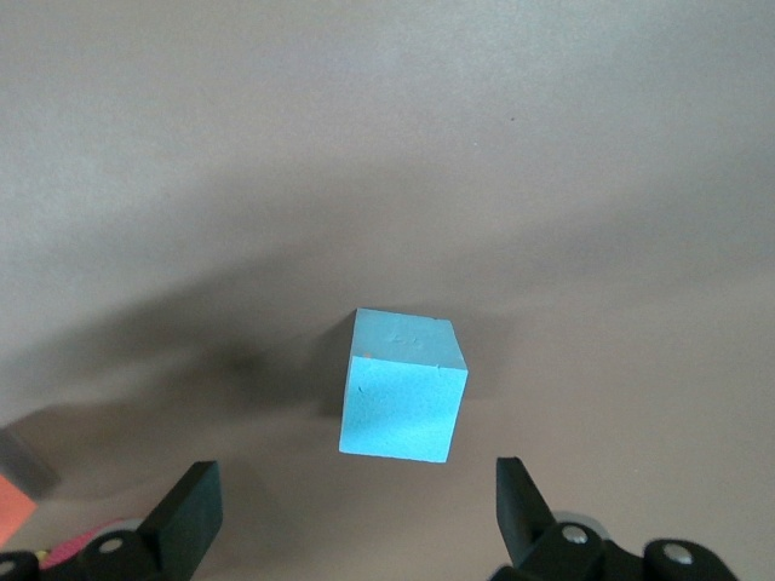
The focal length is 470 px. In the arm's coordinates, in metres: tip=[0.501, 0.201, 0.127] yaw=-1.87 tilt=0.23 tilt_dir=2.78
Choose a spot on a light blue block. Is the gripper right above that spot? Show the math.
Light blue block: at (407, 372)
Spot straight below the gripper: (369, 358)
Error right in the picture ≈ 0.020 m
Error up in the picture ≈ -0.006 m
Picture right, in the arm's axes = (cos(yaw), sin(yaw)) = (cos(-1.87), sin(-1.87)) = (-0.295, -0.956)
Picture up, in the arm's axes = (-sin(yaw), cos(yaw)) = (0.956, -0.295)
Move = error right * picture right + error up * picture up = 0.020 * (-0.295, -0.956) + (-0.006) * (0.956, -0.295) = (-0.012, -0.017) m
Goal = tip + move = (0.501, 0.201) + (-0.012, -0.017) = (0.489, 0.184) m
Length of the move = sqrt((-0.012)^2 + (-0.017)^2) = 0.021 m
Lined up (within 0.02 m)? 0.021 >= 0.02, so no
